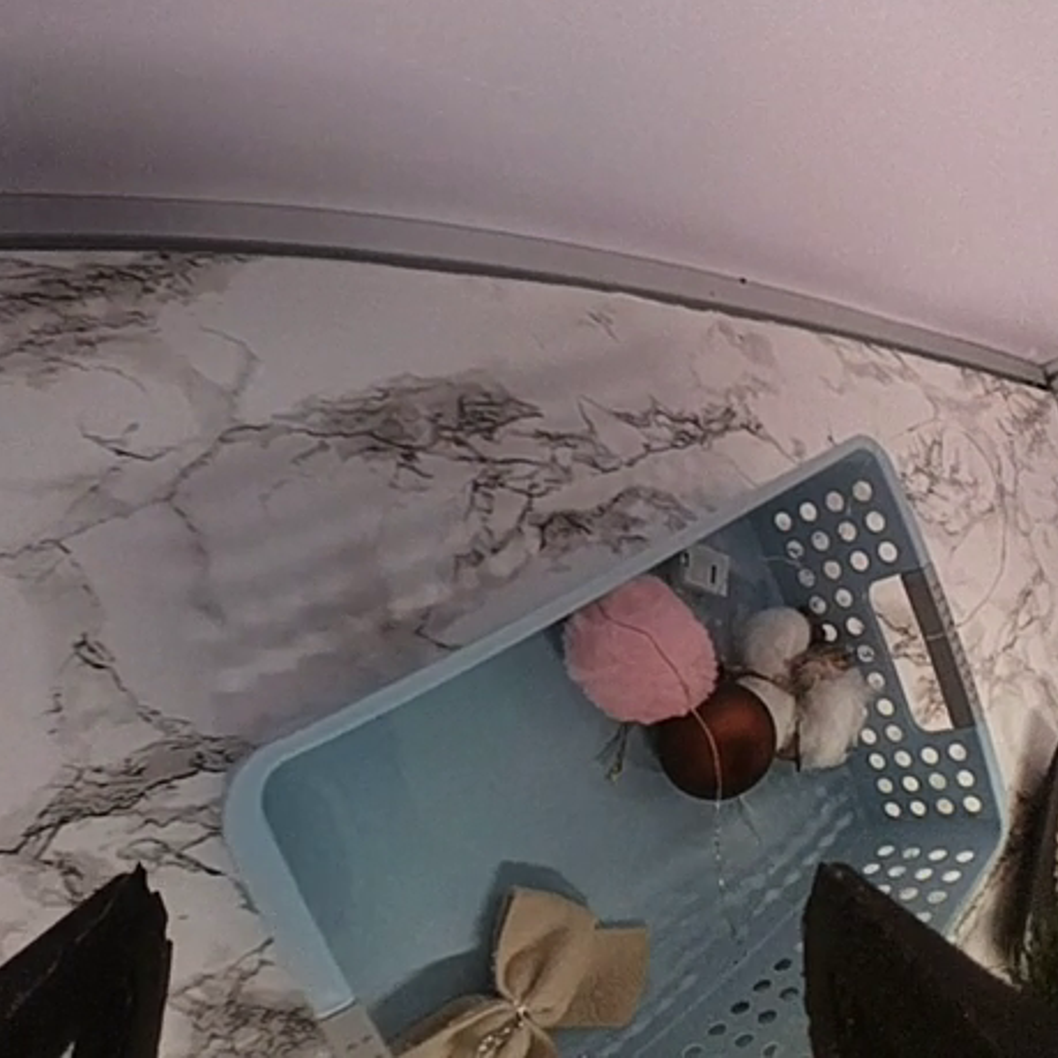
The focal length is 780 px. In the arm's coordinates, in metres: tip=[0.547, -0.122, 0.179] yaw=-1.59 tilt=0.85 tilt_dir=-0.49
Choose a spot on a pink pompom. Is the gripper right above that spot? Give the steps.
Pink pompom: at (637, 653)
Where the gripper would land: (251, 819)
Offset right in the image ≈ 0.125 m
Offset up in the image ≈ 0.057 m
Image right, in the arm's axes = (cos(yaw), sin(yaw)) = (cos(-1.59), sin(-1.59)) = (-0.019, -1.000)
Image up, in the arm's axes = (-sin(yaw), cos(yaw)) = (1.000, -0.019)
Move = offset right · image right + offset up · image up = 0.125 · (-0.019, -1.000) + 0.057 · (1.000, -0.019) = (0.055, -0.126) m
Target = tip + move = (0.547, -0.122) + (0.055, -0.126) = (0.602, -0.248) m
Length of the move = √(0.055² + (-0.126)²) = 0.137 m
Lined up (within 0.02 m)? 0.137 ≥ 0.02, so no
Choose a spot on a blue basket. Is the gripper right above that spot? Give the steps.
Blue basket: at (381, 828)
Where the gripper would land: (251, 819)
Offset right in the image ≈ 0.045 m
Offset up in the image ≈ -0.003 m
Image right, in the arm's axes = (cos(yaw), sin(yaw)) = (cos(-1.59), sin(-1.59)) = (-0.019, -1.000)
Image up, in the arm's axes = (-sin(yaw), cos(yaw)) = (1.000, -0.019)
Move = offset right · image right + offset up · image up = 0.045 · (-0.019, -1.000) + (-0.003) · (1.000, -0.019) = (-0.004, -0.045) m
Target = tip + move = (0.547, -0.122) + (-0.004, -0.045) = (0.543, -0.167) m
Length of the move = √((-0.004)² + (-0.045)²) = 0.045 m
Lined up (within 0.02 m)? 0.045 ≥ 0.02, so no
